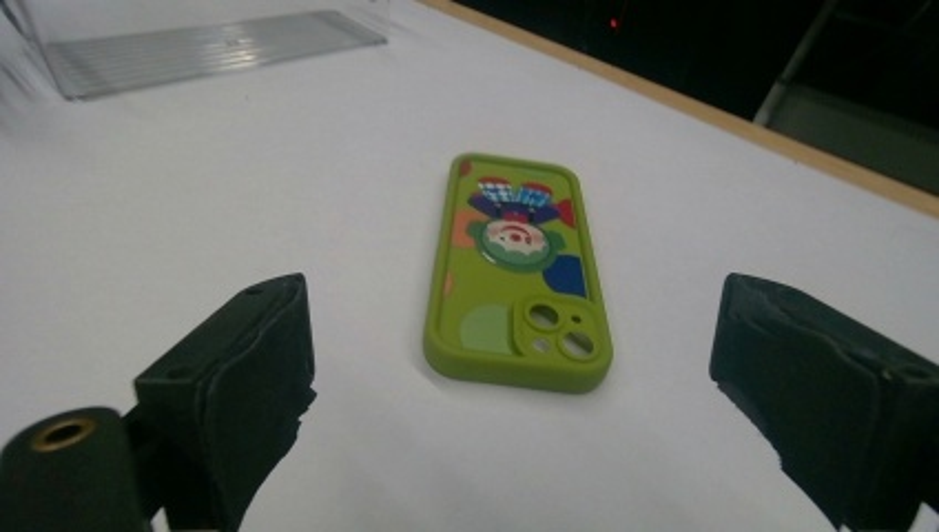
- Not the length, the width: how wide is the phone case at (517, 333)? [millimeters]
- 73 mm
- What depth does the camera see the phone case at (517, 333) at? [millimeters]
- 190 mm
